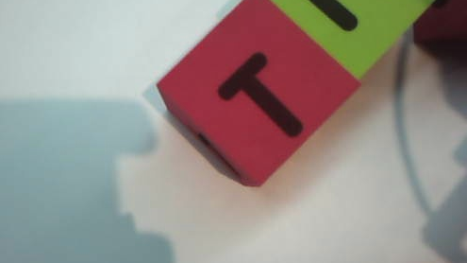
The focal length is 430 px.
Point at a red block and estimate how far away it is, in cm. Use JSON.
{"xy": [257, 86], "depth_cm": 14.4}
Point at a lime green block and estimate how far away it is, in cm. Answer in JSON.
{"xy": [384, 11], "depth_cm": 14.6}
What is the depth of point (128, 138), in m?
0.194
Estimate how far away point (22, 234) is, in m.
0.190
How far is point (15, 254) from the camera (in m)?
0.189
